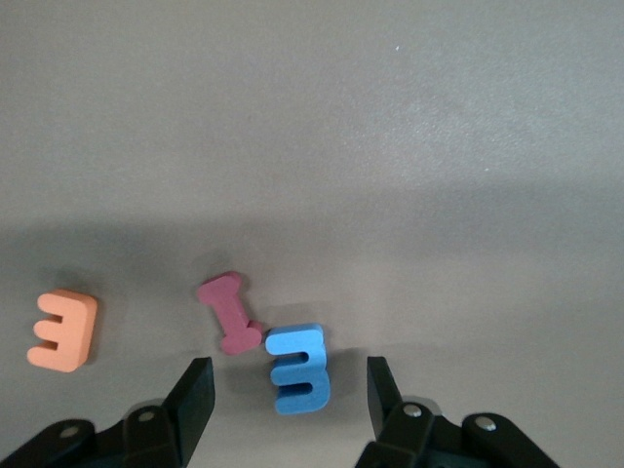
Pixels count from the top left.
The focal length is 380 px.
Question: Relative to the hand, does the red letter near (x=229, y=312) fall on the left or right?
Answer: left

